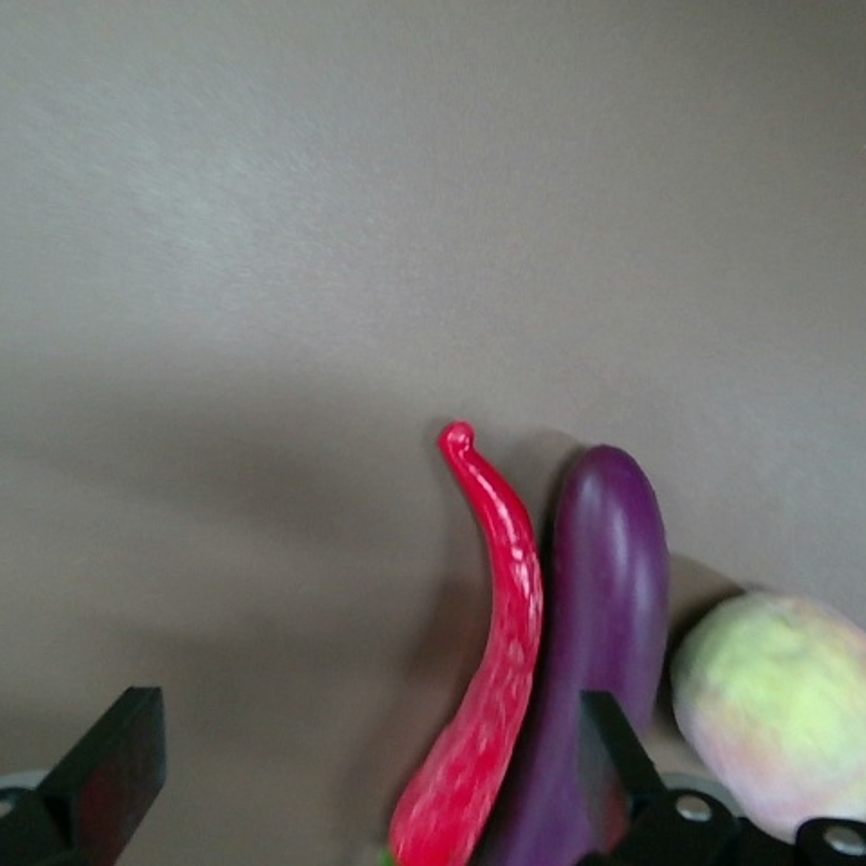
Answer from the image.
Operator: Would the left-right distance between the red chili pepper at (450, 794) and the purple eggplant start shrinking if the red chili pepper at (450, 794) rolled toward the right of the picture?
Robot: yes
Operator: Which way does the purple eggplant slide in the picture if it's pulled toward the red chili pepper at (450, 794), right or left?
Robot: left
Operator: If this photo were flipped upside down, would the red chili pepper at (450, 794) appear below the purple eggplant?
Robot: no
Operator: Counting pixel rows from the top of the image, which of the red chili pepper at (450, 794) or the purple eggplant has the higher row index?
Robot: the red chili pepper
